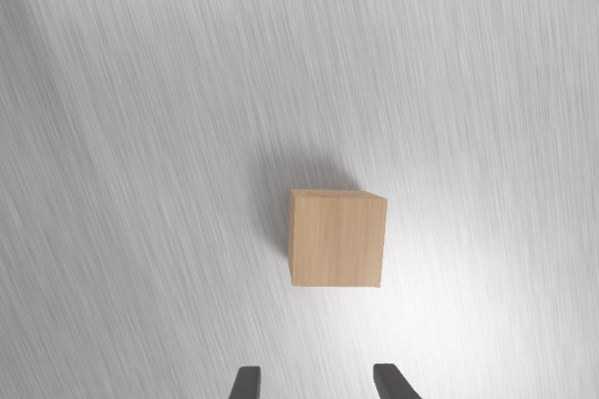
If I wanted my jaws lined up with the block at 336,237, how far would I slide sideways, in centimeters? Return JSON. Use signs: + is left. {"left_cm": -1.8}
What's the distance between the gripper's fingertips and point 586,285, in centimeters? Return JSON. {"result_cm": 24.7}
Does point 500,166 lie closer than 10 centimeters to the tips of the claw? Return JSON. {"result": false}
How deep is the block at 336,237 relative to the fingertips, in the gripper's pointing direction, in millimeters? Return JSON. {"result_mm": 90}
